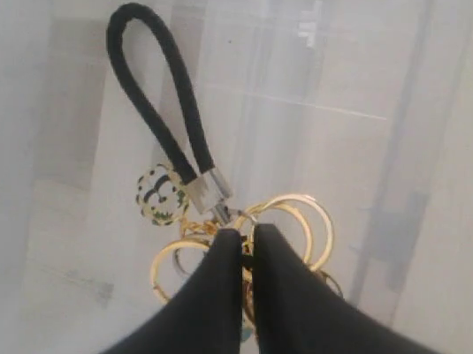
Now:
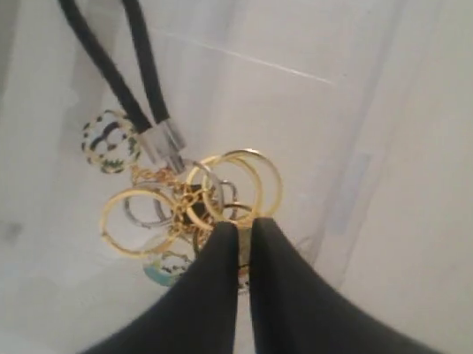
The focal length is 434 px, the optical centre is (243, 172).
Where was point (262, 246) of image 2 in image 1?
on the gripper
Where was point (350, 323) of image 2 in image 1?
on the gripper
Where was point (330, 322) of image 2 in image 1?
on the gripper
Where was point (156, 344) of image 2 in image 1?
on the gripper
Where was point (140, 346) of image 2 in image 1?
on the gripper
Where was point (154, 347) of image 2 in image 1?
on the gripper
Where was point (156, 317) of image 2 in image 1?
on the gripper
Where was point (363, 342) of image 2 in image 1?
on the gripper
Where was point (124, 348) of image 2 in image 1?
on the gripper
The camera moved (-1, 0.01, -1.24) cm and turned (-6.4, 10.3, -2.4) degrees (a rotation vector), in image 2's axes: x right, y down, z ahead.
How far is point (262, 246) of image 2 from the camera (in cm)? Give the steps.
Match in image 1: it moves with the camera, so can't triangulate
Depth by eye ≈ 10.7 cm
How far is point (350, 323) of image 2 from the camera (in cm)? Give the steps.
Match in image 1: it moves with the camera, so can't triangulate
Depth by eye ≈ 7.6 cm
